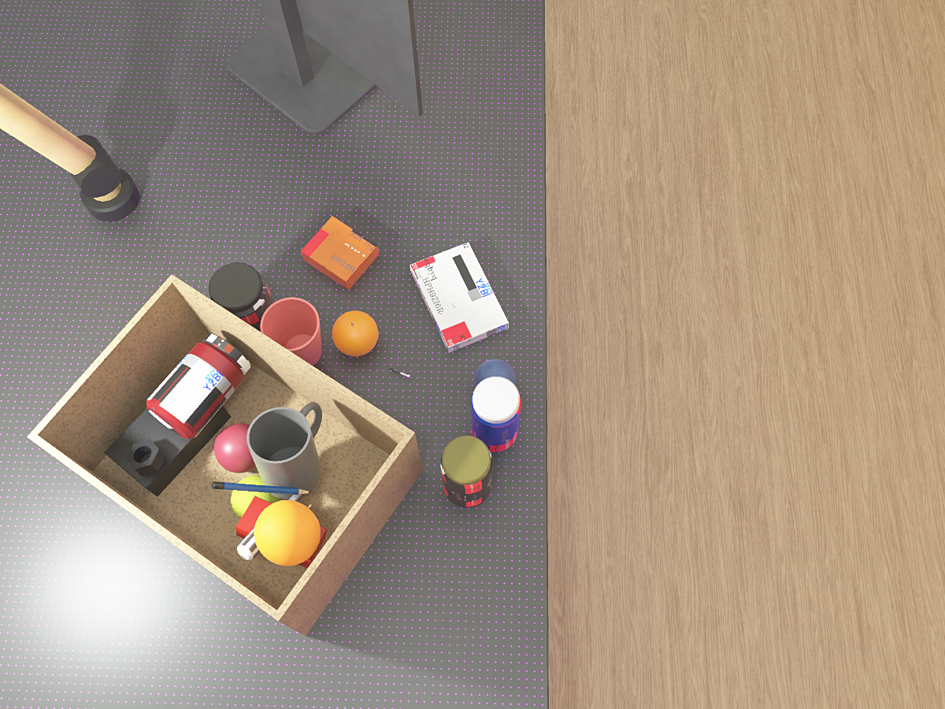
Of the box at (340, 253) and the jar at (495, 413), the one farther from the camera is the box.
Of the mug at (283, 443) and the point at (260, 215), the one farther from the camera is the point at (260, 215).
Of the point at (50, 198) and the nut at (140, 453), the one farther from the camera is the point at (50, 198).
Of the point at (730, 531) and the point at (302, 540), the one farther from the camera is the point at (730, 531).
